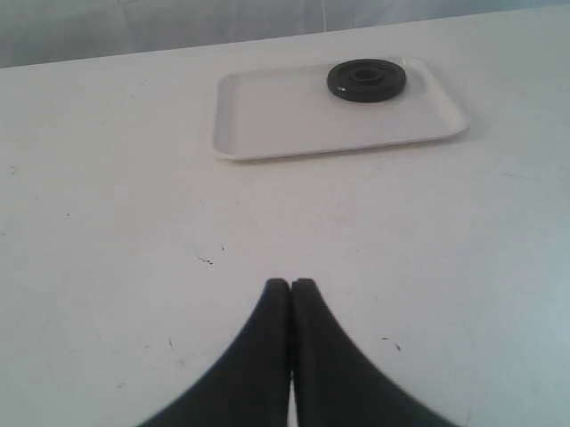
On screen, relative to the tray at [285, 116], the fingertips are lower.
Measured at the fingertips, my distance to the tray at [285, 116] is 38.5 centimetres.
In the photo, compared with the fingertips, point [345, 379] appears lower.
